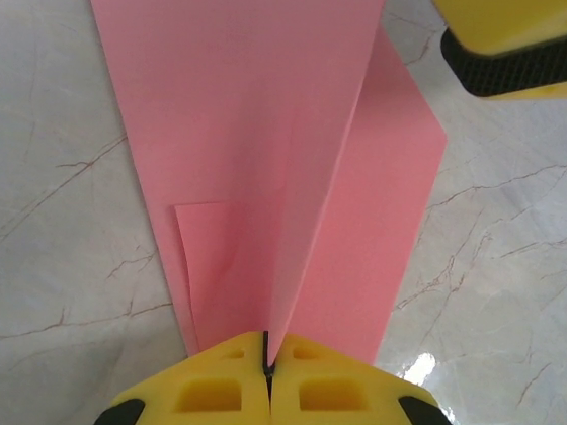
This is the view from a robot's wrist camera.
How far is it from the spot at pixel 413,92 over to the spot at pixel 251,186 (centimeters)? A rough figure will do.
7 centimeters
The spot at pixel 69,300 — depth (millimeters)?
89 millimeters
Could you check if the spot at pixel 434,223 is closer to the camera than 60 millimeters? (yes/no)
no
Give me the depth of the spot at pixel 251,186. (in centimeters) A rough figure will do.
11 centimeters
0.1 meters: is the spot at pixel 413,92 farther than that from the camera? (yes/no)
yes
